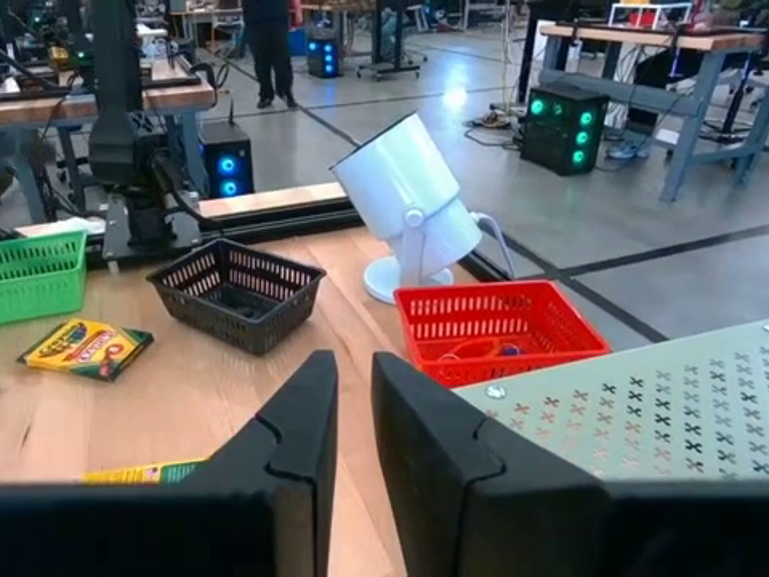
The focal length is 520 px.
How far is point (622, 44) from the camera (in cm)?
328.7
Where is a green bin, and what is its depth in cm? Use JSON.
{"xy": [29, 287], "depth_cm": 55.2}
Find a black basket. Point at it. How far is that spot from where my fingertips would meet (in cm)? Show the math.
Where the fingertips would meet: at (361, 374), depth ≈ 10.9 cm
Black basket: at (236, 290), depth ≈ 60.6 cm
Forward = object depth − fingertip depth = 60.6 − 10.9 = 49.7 cm
Right of the fingertips ≈ -9.7 cm
Down from the fingertips ≈ -1.3 cm
Total distance = √(forward² + right² + down²) = √(49.7² + (-9.7)² + (-1.3)²) = 50.7 cm
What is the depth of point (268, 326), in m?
0.479
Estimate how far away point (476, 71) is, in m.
5.553
